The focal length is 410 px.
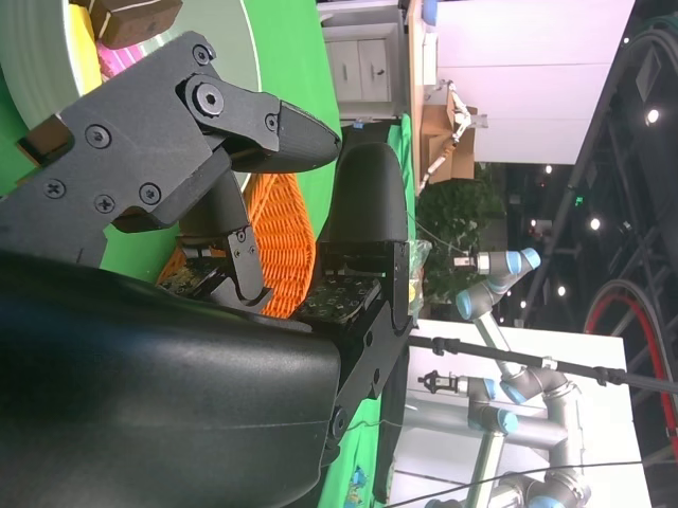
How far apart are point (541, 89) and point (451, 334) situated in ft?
4.461

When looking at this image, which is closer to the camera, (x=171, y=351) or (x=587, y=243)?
(x=171, y=351)

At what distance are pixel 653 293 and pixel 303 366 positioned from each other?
415.7 centimetres

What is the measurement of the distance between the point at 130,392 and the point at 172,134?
0.191ft

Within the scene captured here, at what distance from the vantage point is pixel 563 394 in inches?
59.92

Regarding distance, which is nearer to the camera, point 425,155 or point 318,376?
point 318,376

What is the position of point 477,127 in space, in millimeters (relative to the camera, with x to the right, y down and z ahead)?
(707, -675, 2199)

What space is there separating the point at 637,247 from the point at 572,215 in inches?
41.31

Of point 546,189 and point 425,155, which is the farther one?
point 546,189

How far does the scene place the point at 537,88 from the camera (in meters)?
2.121

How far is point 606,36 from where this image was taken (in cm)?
190.9

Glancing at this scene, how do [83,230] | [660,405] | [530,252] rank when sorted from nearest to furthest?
[83,230], [530,252], [660,405]

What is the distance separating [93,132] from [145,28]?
24.1cm

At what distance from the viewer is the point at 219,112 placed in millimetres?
101

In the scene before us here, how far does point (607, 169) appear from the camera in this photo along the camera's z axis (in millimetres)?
4146

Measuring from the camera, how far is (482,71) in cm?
210.0

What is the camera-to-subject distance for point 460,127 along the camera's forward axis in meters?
2.120

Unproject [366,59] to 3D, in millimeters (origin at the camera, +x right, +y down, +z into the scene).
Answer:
(97, -915, 1936)

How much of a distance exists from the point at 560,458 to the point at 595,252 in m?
3.620

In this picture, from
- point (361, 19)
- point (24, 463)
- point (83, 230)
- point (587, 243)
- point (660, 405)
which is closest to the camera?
point (24, 463)

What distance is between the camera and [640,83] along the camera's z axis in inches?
135.66

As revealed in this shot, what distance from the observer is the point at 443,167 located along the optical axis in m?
2.239

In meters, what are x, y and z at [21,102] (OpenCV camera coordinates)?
(-0.175, -0.082, 0.220)
